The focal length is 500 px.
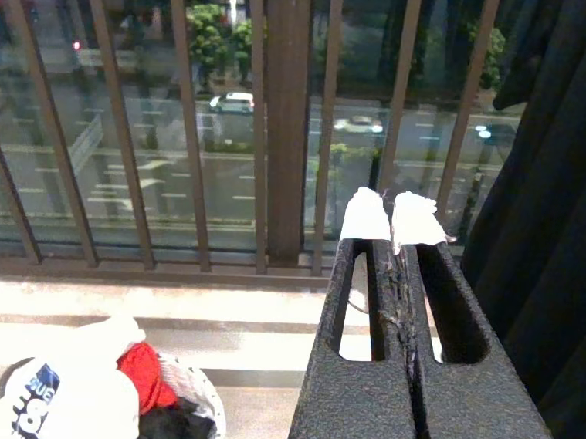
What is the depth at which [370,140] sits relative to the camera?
0.982m

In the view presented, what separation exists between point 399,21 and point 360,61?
94 millimetres

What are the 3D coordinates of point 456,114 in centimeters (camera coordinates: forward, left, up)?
(94.7, -31.7, 20.3)

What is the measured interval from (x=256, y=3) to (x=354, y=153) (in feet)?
1.088

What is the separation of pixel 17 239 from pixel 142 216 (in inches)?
12.63

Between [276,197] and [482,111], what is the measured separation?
1.465 ft

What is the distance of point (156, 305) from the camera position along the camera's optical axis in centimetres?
117.3

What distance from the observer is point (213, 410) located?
82.0cm

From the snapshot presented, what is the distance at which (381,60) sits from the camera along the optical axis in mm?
886

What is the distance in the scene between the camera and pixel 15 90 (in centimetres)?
99.3

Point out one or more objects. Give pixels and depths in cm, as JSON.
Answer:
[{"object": "blue chest graphic", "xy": [30, 419], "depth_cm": 78.5}, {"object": "red cloth", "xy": [147, 379], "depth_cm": 85.7}]

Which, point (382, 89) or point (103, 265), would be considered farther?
point (103, 265)

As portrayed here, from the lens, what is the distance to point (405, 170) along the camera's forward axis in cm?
102.6

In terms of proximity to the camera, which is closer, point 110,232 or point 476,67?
point 476,67

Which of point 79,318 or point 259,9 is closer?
point 259,9

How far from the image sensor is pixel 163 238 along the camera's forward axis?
120.0cm

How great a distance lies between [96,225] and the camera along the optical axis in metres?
1.201

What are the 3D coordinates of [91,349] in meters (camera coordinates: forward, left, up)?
(0.824, 0.316, -0.206)
